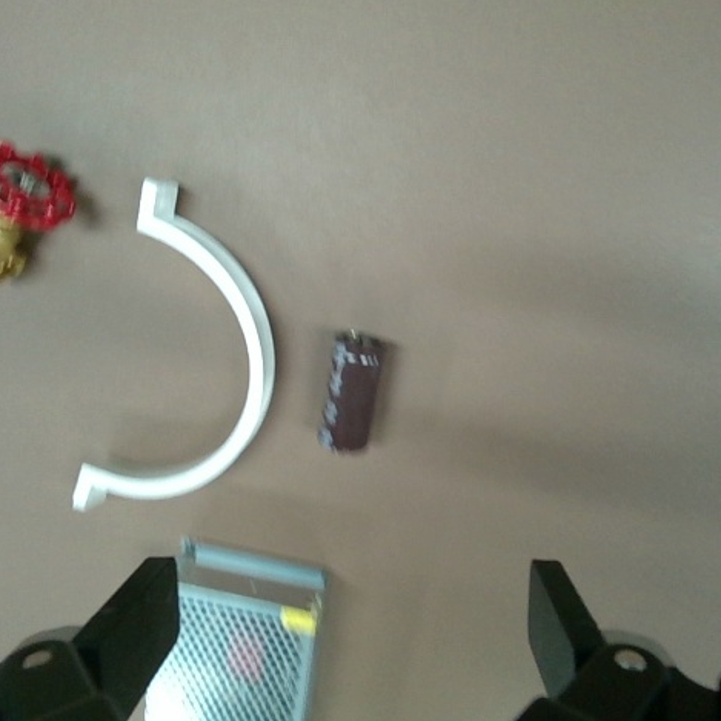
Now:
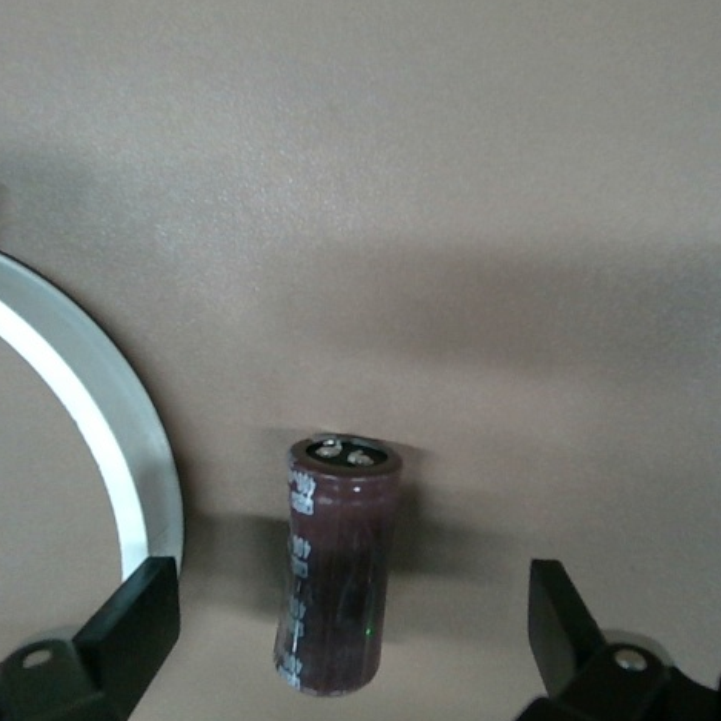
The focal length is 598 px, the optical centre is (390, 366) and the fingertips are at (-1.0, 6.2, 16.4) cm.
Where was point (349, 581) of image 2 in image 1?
[358, 399]
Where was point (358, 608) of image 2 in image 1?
[362, 412]
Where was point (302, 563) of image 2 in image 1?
[337, 389]
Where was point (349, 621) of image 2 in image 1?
[357, 417]
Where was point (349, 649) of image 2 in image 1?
[356, 431]
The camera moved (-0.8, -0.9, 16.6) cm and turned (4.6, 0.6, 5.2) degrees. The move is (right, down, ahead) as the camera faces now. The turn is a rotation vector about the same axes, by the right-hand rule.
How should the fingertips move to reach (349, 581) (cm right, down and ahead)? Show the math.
In image 1: (358, 399)
Lens distortion: small
With the camera's turn undone = (358, 399) rotated by (-4.6, -0.6, -5.2) degrees = (357, 451)
Shift in y = 451 - 581 = -130 px
Pixels from centre = 451 - 366 = 85 px
Depth = (focal length * move down - pixels from centre * move ahead) / shift = (598 * (-0.9) - 85 * 16.6) / (-130) = (-538.2 - 1411) / (-130) = -1949.2 / (-130) = 15.0 cm
Right of the camera = (x - centre x) * depth / focal length = (349 - 390) * 15.0 / 598 = -1.0 cm
Down from the camera = (y - centre y) * depth / focal length = (581 - 366) * 15.0 / 598 = 5.4 cm
From the fingertips = (right, down, depth) - fingertips = (-1.0, 5.4, 15.0) - (-1.0, 6.2, 16.4) = (0.0, -0.8, -1.4) cm
Is that point where the fingertips would close? yes
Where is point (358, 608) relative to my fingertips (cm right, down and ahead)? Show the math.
In image 1: (362, 412)
Lens distortion: small
With the camera's turn undone = (362, 412) rotated by (-4.6, -0.6, -5.2) degrees = (362, 463)
Shift in y = 463 - 608 = -145 px
Pixels from centre = 463 - 366 = 97 px
Depth = (focal length * move down - pixels from centre * move ahead) / shift = (598 * (-0.9) - 97 * 16.6) / (-145) = (-538.2 - 1610.2) / (-145) = -2148.4 / (-145) = 14.8 cm
Right of the camera = (x - centre x) * depth / focal length = (358 - 390) * 14.8 / 598 = -0.8 cm
Down from the camera = (y - centre y) * depth / focal length = (608 - 366) * 14.8 / 598 = 6.0 cm
From the fingertips = (right, down, depth) - fingertips = (-0.8, 6.0, 14.8) - (-1.0, 6.2, 16.4) = (0.2, -0.2, -1.6) cm
Is that point where the fingertips would close? yes
